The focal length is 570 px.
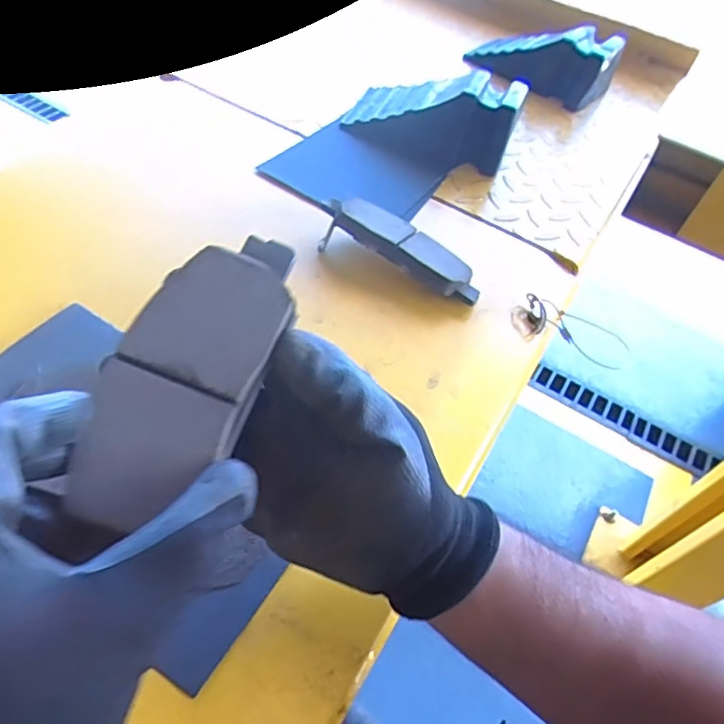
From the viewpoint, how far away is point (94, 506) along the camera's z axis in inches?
7.98

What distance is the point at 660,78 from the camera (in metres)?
0.83

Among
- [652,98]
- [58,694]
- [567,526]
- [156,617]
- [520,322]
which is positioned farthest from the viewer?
[567,526]

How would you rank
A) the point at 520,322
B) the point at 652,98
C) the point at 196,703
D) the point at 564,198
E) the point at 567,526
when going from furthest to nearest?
the point at 567,526 > the point at 652,98 > the point at 564,198 > the point at 520,322 > the point at 196,703

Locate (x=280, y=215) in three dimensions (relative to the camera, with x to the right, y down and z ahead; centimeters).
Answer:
(-7.1, -12.7, 49.1)

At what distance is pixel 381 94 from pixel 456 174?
0.460ft

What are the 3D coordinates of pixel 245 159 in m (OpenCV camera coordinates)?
(-0.111, -0.192, 0.539)

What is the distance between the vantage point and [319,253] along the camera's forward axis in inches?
18.50

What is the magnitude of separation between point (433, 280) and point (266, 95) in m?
0.46

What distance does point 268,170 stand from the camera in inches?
20.96

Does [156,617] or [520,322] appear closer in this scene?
[156,617]

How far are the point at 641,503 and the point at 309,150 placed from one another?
5.074 ft

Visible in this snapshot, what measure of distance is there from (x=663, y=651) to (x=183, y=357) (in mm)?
262

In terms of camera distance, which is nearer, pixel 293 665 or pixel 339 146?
pixel 293 665

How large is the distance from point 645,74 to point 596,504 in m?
1.22

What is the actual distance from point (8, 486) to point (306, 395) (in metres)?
0.11

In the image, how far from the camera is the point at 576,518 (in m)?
1.66

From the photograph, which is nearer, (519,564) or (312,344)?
(312,344)

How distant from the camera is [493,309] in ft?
1.50

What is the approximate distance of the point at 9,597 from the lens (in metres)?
0.15

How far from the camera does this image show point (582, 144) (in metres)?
0.66

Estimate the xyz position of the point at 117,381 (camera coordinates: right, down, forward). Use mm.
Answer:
(-93, 7, 217)

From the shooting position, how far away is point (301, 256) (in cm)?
46.6
